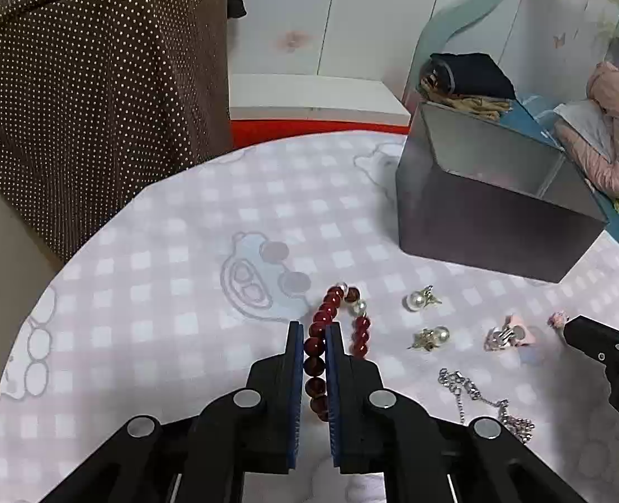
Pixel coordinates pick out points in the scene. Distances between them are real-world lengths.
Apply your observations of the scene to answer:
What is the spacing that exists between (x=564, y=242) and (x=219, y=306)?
22.2 cm

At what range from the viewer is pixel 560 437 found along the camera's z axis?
136 mm

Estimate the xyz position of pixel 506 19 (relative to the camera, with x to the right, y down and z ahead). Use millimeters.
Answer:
(824, -969, 1008)

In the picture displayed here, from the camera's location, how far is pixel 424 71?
1137 mm

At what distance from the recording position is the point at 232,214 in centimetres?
22.1

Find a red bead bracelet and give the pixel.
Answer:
(315, 347)

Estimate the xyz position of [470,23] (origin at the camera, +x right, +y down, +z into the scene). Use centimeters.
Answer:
(64.1, -90.6, 102.7)

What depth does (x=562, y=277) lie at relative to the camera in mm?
209

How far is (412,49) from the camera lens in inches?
44.80

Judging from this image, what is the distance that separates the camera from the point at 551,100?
1.239 metres

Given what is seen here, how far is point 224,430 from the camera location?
0.204 ft

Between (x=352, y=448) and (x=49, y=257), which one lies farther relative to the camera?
(x=49, y=257)

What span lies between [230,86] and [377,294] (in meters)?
1.088

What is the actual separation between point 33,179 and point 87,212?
0.155m

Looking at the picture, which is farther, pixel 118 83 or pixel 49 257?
pixel 49 257

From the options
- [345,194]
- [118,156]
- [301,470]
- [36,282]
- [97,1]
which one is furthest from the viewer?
[36,282]

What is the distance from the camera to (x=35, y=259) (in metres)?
0.686

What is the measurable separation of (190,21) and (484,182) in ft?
1.956
